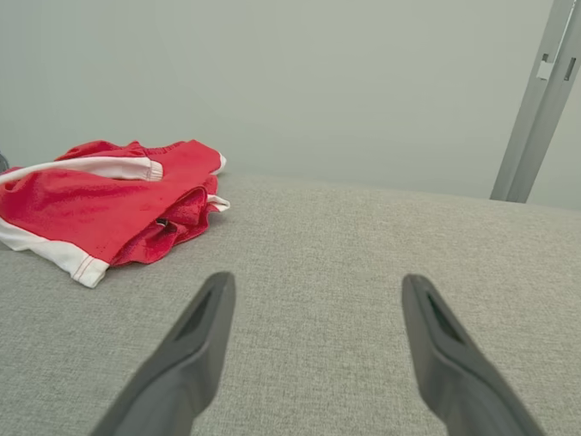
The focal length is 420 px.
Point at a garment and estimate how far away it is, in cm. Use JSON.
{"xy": [96, 208], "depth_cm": 33.7}
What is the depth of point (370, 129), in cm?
74.1
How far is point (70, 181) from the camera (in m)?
0.342
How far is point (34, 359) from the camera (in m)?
0.235
